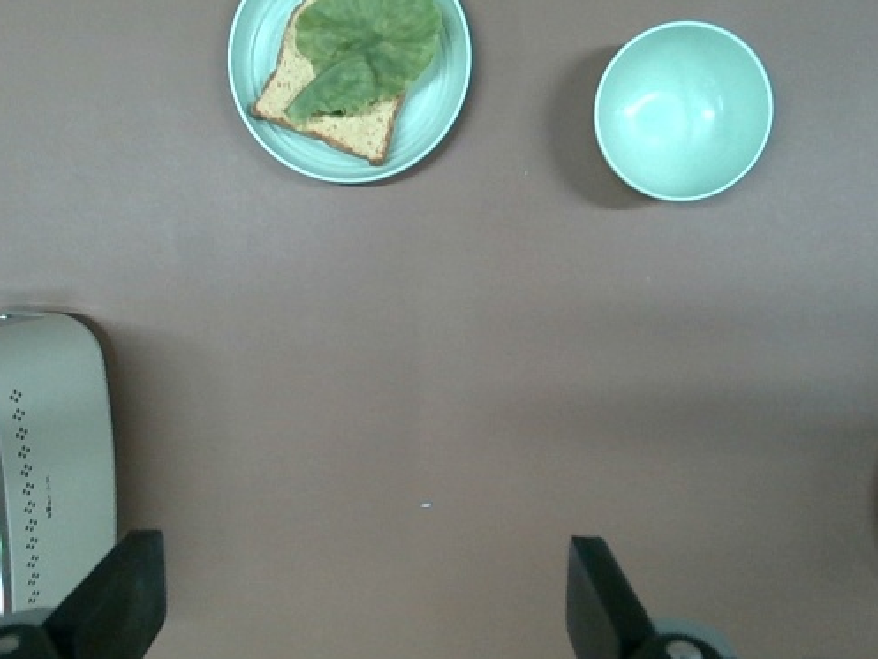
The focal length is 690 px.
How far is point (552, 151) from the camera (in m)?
0.576
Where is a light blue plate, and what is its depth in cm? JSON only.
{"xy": [433, 99], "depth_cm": 56.9}
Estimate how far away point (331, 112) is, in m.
0.554
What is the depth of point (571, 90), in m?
0.570
